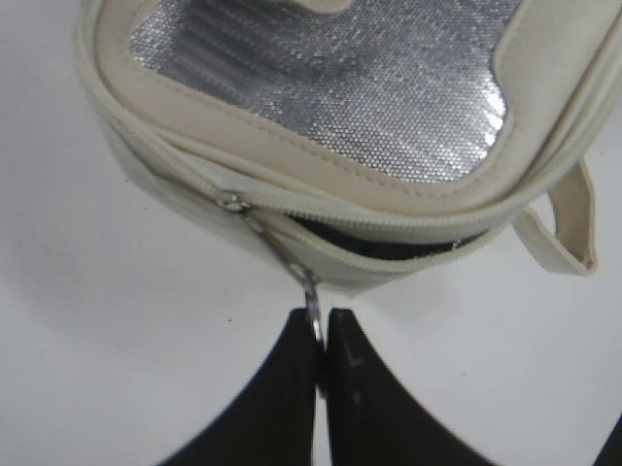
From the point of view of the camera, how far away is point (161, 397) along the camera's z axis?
0.246 m

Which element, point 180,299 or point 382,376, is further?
point 180,299

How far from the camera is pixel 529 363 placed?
248 mm

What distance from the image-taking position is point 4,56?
0.928 feet

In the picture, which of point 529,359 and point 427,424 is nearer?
point 427,424

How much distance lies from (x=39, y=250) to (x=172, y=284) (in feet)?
0.246

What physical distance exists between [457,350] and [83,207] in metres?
0.215

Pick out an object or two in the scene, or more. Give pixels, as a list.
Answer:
- dark slit (389,249)
- zipper (321,209)

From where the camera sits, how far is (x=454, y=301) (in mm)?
254

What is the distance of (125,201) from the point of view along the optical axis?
26.6cm

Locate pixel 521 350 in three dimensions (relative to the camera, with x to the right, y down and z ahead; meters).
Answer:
(0.109, 0.069, 0.249)

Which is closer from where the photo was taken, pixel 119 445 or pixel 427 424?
pixel 427 424

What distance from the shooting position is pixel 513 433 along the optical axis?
9.52 inches

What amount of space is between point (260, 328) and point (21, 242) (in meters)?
0.138

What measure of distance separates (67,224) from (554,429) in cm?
27.6

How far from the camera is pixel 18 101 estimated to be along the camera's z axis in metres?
0.277

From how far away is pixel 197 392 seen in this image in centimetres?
24.6

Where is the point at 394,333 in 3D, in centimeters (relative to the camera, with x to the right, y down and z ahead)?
(4.4, 6.1, 25.1)
